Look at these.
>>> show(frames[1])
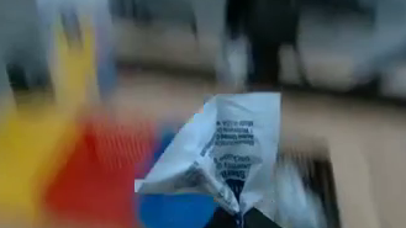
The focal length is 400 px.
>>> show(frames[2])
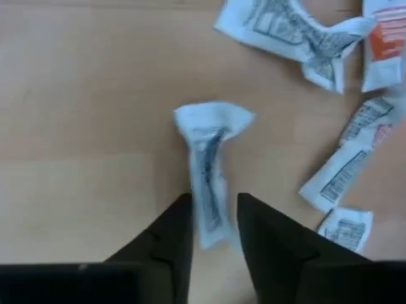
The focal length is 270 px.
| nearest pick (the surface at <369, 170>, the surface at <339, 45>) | The surface at <339, 45>. |
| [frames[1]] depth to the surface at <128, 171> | 21.3 in. |
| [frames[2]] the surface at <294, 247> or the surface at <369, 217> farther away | The surface at <369, 217>. |
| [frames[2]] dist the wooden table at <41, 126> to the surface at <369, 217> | 5.9 in. |
